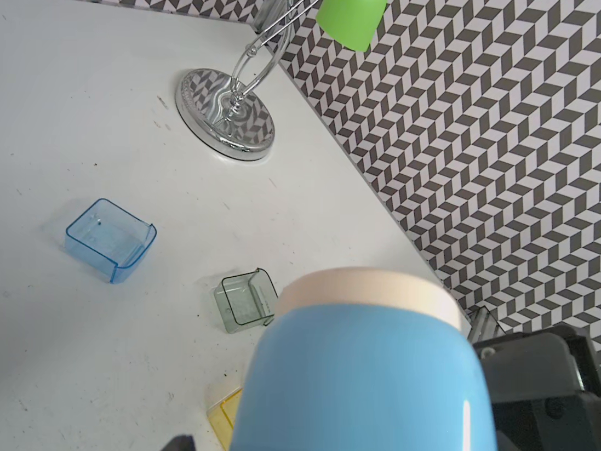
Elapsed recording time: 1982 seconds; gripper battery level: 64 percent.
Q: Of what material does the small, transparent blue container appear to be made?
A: It appears to be made of transparent plastic.
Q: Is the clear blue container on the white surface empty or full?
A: Empty
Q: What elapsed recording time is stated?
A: 1982 seconds
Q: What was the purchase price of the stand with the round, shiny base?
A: The purchase price of the stand cannot be determined from the photo.
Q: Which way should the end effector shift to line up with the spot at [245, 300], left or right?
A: Left
